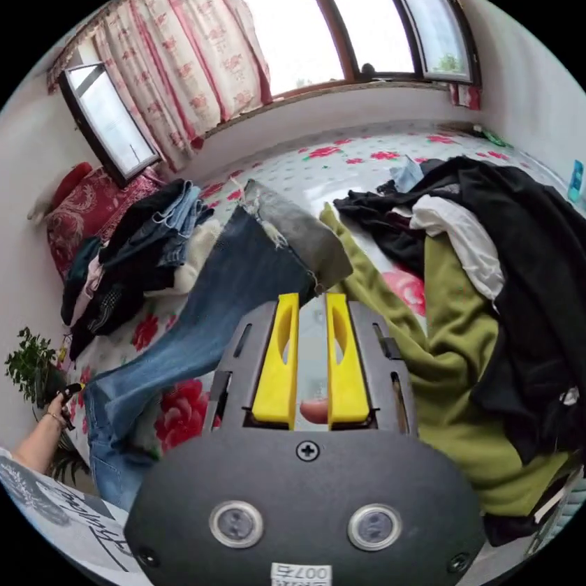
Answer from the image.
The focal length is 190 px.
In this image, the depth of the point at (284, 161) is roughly 935 mm.
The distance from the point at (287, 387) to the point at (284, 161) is 1148 mm.
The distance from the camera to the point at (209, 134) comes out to 1050 mm.
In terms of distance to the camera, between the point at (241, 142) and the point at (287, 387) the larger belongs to the point at (241, 142).
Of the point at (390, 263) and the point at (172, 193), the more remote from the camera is the point at (172, 193).
